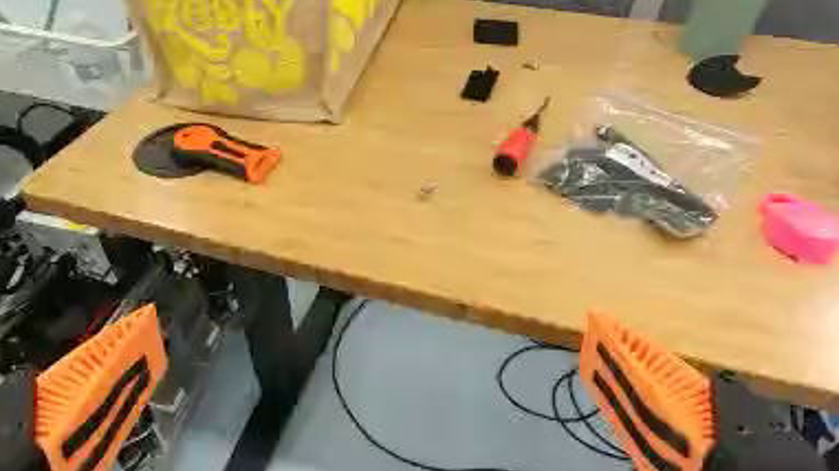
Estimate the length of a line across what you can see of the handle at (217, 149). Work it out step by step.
True size ≈ 9.9 cm
Opposite edges: (174, 137), (273, 166)
Apparent size = √((273 − 174)² + (166 − 137)²) = 103 px
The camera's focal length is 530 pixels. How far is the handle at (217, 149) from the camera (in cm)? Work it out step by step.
Depth = focal length × true size ÷ apparent size = 530 × 9.9 ÷ 103 = 50.9 cm
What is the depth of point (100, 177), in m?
0.479
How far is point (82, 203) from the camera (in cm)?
45.0
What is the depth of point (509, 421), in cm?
101.0
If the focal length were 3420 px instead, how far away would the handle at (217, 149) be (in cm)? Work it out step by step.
Depth = focal length × true size ÷ apparent size = 3420 × 9.9 ÷ 103 = 328.7 cm
